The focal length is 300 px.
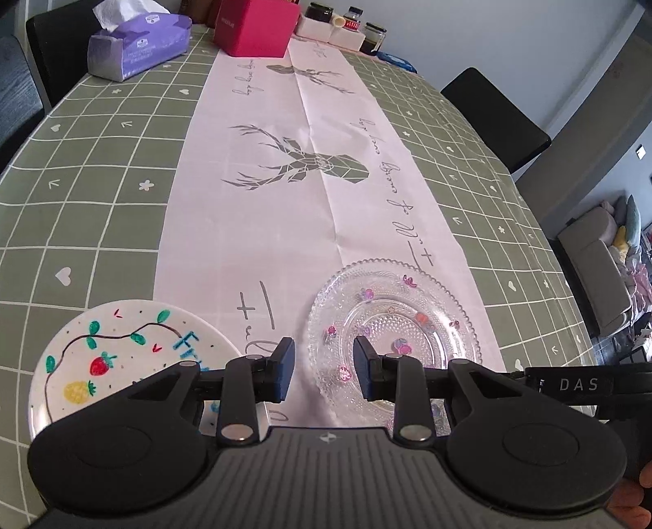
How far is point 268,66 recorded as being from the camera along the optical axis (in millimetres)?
432

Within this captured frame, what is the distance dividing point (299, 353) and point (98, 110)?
0.356 meters

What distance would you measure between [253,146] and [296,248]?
0.441 ft

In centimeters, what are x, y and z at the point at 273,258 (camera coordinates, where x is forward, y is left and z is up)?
(22.4, 4.0, 1.0)

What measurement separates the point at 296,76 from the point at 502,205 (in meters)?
0.405

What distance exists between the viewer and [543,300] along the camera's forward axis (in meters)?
0.339

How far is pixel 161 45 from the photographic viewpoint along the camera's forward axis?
1.006 ft

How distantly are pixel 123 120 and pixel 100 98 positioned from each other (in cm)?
8.4

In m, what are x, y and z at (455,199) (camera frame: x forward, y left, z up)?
(0.381, -0.175, 0.100)

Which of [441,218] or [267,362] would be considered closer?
[267,362]

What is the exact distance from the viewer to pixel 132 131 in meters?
0.245

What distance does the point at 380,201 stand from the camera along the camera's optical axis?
311mm

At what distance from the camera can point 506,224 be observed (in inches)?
15.86

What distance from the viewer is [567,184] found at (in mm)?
1783

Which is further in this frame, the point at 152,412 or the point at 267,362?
the point at 267,362

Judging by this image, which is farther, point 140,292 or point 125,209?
point 125,209

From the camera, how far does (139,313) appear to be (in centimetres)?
15.5
